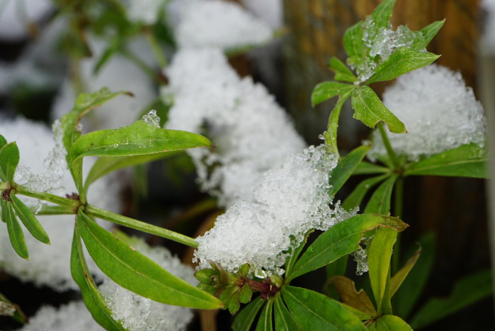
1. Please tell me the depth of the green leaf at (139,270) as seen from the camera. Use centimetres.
13.0 cm.
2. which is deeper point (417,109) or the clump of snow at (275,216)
Point (417,109).
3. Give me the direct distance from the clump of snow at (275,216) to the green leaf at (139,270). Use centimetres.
3.7 cm.
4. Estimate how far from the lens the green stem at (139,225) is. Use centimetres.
14.2 cm.
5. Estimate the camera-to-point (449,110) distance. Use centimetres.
16.8 cm.
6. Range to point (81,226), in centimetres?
14.3 cm.
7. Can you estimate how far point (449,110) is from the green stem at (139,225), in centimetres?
9.2 cm.
